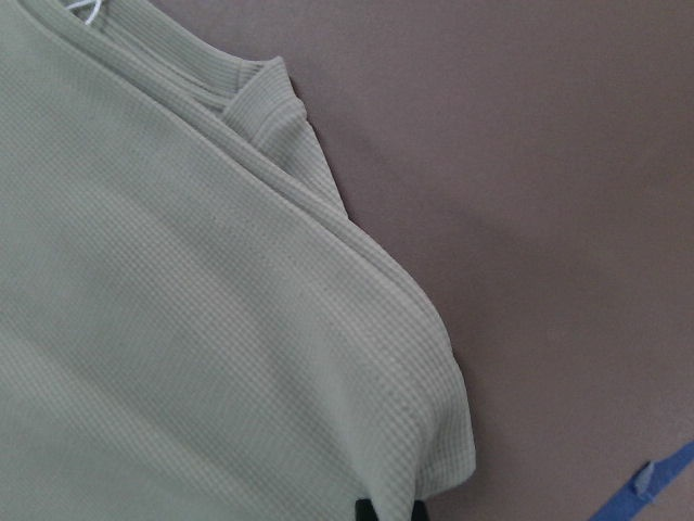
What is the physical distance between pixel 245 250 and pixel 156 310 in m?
0.040

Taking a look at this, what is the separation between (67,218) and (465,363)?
164 mm

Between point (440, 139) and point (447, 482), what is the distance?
0.399 feet

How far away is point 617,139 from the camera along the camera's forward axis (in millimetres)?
181

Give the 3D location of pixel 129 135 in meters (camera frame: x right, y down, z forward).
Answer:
(-0.086, -0.048, 0.196)

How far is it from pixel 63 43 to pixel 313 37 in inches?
4.02

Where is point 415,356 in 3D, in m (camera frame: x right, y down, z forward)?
(0.020, 0.029, 0.151)

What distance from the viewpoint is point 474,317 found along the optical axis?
0.607 ft

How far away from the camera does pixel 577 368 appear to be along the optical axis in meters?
0.180

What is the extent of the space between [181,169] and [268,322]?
68mm

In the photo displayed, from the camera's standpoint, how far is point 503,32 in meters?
0.187

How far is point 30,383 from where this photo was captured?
7.50 inches

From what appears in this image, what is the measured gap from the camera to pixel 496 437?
0.600 ft

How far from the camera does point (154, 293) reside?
0.599 feet

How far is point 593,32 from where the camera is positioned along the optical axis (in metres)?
0.183

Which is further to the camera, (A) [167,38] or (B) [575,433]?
(A) [167,38]

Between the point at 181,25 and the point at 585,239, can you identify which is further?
the point at 181,25

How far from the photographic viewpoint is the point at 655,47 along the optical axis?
181 millimetres

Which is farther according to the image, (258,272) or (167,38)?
(167,38)

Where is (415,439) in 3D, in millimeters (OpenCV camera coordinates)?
(19, 52, 144)

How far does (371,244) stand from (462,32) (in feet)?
0.295
